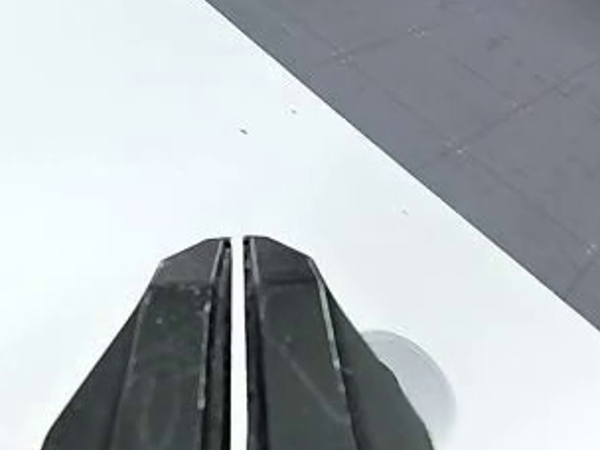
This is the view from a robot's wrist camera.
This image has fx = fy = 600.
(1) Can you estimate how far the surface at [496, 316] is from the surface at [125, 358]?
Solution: 0.287m
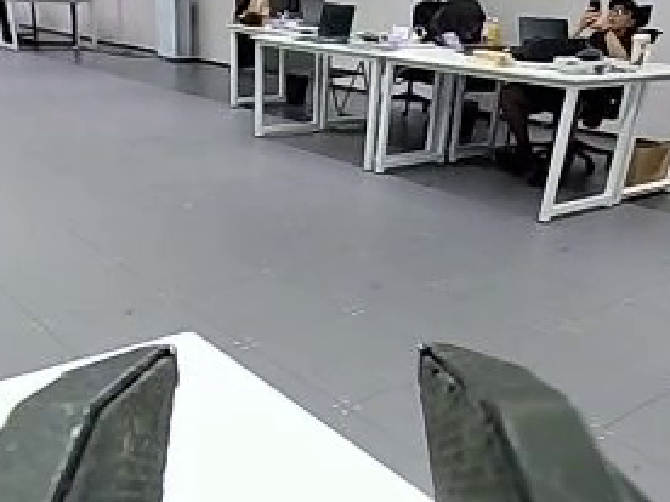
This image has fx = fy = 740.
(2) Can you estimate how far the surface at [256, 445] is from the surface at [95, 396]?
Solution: 0.541m
